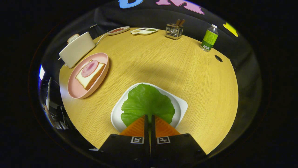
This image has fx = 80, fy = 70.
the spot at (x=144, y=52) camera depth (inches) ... 10
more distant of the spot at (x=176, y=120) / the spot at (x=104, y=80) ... spot at (x=104, y=80)
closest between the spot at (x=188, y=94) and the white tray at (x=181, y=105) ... white tray at (x=181, y=105)
